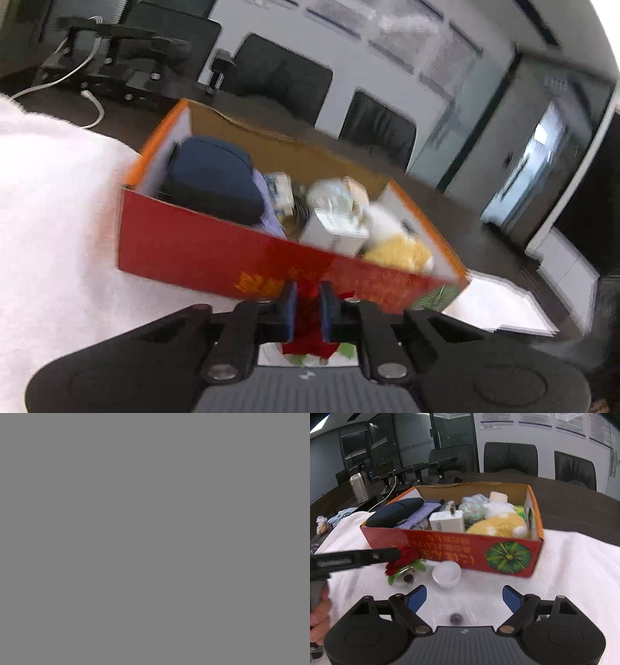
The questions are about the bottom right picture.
> camera to the white cap at [447, 574] distance pls
7.8 in
> Between the white cap at [447, 574] and the white charger at [447, 522], how far is it?
3.4 in
> Which of the dark table at [581, 510] and the surface at [429, 439] is the camera farther from?
the surface at [429, 439]
